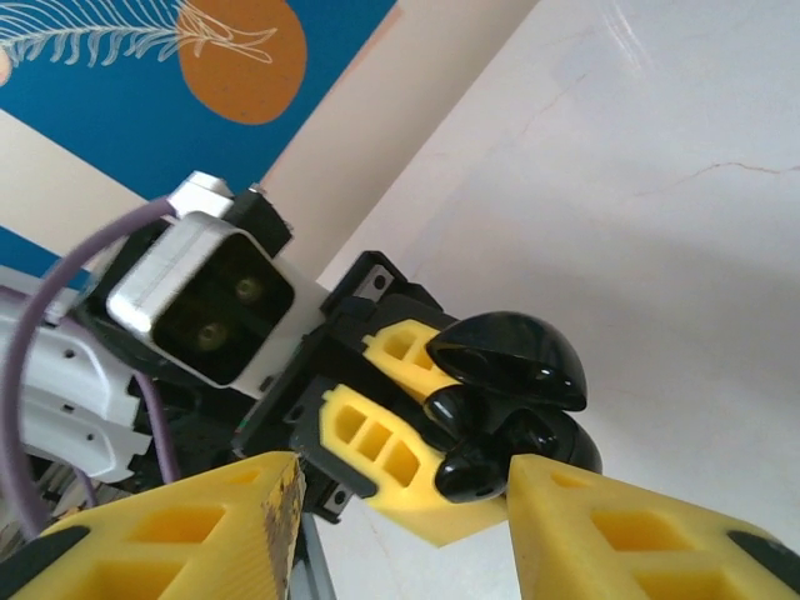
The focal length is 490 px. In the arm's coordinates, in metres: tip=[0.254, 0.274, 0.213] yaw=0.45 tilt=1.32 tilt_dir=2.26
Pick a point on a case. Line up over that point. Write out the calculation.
Case: pixel (556, 431)
Going straight down, the gripper lands: below the image
Error right in the image ≈ 0.019 m
Error up in the image ≈ 0.015 m
Image right, in the arm's axes = (cos(yaw), sin(yaw)) = (cos(0.45), sin(0.45)) = (0.900, 0.435)
Image up, in the arm's axes = (-sin(yaw), cos(yaw)) = (-0.435, 0.900)
Move = error right × image right + error up × image up = 0.019 × (0.900, 0.435) + 0.015 × (-0.435, 0.900) = (0.011, 0.022) m
Goal = tip + move = (0.254, 0.274) + (0.011, 0.022) = (0.265, 0.296) m
Distance to move = √(0.011² + 0.022²) = 0.025 m
Already lined up (within 0.02 m)? 0.025 ≥ 0.02, so no
